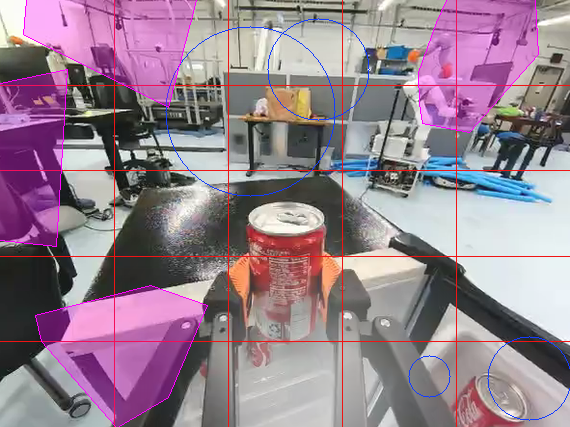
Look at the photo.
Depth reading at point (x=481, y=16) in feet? 19.4
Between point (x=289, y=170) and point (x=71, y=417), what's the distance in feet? 9.8
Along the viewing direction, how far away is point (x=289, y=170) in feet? 10.8
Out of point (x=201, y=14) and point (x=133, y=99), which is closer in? point (x=133, y=99)
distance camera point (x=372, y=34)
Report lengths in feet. 20.1
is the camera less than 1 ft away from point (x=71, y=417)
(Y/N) N.
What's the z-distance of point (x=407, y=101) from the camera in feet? 9.0
